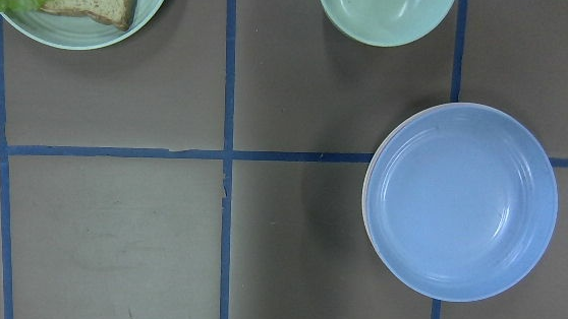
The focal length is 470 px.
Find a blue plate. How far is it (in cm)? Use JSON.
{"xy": [460, 189], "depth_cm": 51.4}
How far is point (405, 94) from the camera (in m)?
0.506
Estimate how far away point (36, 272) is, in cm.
52.4
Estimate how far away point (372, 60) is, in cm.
50.0
